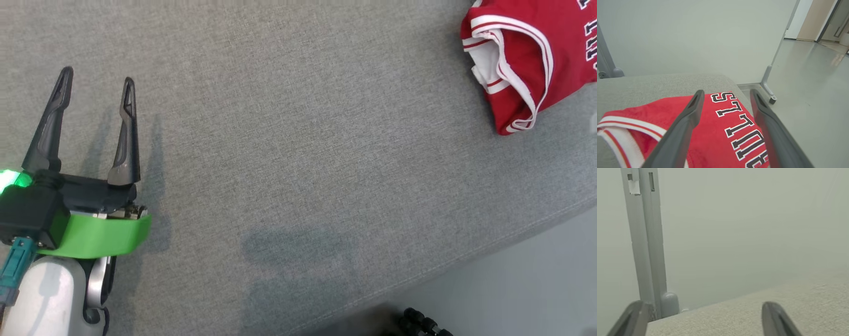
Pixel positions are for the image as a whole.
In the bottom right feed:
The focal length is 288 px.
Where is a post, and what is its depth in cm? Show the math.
Pixel: (642, 210)
Endpoints: (626, 206), (660, 202)
Apparent span = √((660 − 626)² + (206 − 202)²) = 34 px
Actual span ≈ 6.9 cm
Distance from the camera = focal length × actual span / apparent span = 288 × 6.9 / 34 = 58.4 cm
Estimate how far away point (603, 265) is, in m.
0.56
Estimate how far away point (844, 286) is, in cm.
39.2
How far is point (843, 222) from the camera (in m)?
0.83
